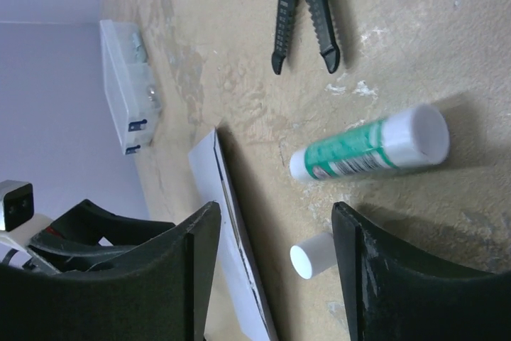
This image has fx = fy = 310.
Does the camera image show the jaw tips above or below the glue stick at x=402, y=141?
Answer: below
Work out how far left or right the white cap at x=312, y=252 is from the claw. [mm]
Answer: right 19
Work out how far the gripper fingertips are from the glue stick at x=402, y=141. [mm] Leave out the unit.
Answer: 75
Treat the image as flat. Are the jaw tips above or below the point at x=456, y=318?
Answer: above
